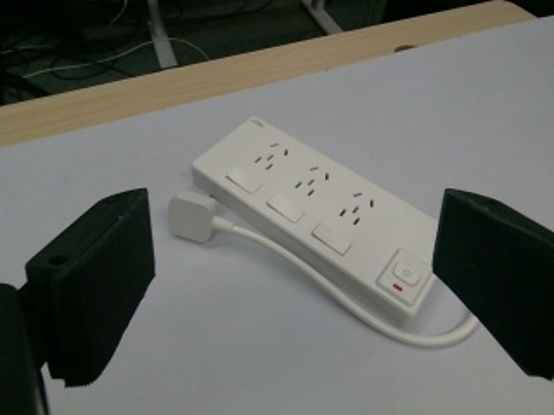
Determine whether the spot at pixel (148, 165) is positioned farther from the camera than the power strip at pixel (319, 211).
yep
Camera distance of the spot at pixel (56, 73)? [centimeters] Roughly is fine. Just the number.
149
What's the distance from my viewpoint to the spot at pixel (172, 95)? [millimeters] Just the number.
445
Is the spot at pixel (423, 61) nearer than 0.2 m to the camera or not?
nope
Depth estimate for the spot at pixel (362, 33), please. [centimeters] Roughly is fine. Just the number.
54
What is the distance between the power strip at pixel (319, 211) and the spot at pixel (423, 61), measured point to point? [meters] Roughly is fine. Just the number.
0.29
